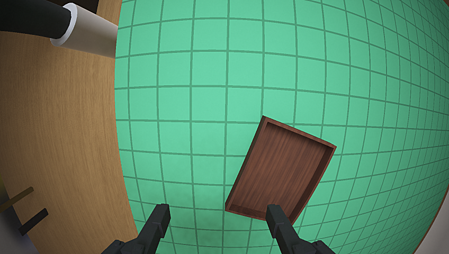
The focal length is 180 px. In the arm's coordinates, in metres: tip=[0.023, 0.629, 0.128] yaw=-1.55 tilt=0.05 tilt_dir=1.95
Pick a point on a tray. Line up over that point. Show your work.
Tray: pixel (279, 171)
Where the gripper would land: (222, 158)
Gap right in the picture ~ 0.089 m
Gap up in the picture ~ -0.020 m
Picture right, in the arm's axes = (cos(yaw), sin(yaw)) = (cos(-1.55), sin(-1.55)) = (0.021, -1.000)
Picture up, in the arm's axes = (-sin(yaw), cos(yaw)) = (1.000, 0.021)
Move = gap right * picture right + gap up * picture up = 0.089 * (0.021, -1.000) + (-0.020) * (1.000, 0.021) = (-0.018, -0.089) m
Goal = tip + move = (0.023, 0.629) + (-0.018, -0.089) = (0.005, 0.540) m
Distance to move = sqrt((-0.018)**2 + (-0.089)**2) = 0.091 m
Lined up before the move (within 0.02 m)? 0.091 >= 0.02, so no
